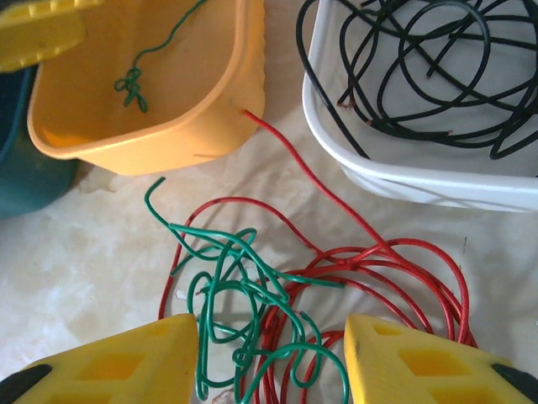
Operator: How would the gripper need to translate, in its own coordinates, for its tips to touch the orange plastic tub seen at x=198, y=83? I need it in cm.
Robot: 5.7 centimeters to the left, then 4.5 centimeters up, then 21.8 centimeters forward
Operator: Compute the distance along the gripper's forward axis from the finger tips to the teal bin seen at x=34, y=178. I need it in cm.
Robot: 15.6 centimeters
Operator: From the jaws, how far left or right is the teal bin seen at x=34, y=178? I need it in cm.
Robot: 17.1 centimeters to the left
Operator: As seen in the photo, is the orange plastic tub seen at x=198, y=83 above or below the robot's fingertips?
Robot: above
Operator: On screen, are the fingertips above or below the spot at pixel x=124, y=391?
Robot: above
